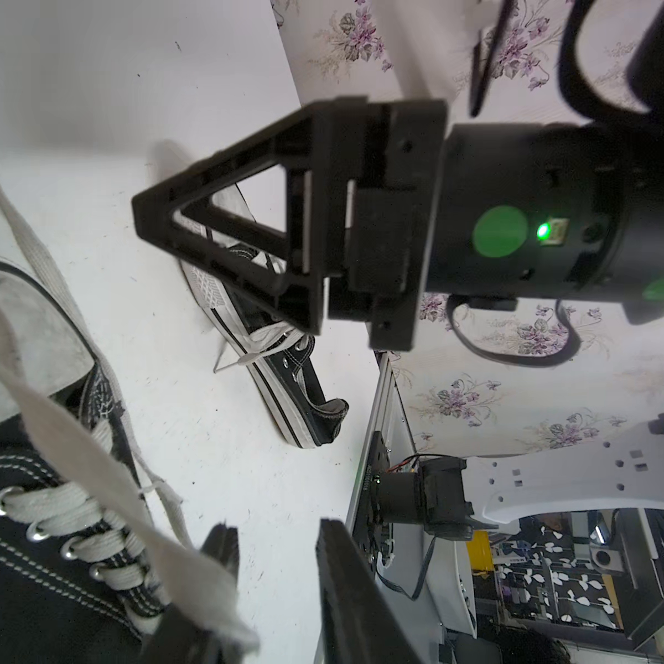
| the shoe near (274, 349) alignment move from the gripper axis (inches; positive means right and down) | (-0.2, 2.2) |
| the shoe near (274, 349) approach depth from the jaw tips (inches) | 7.4 |
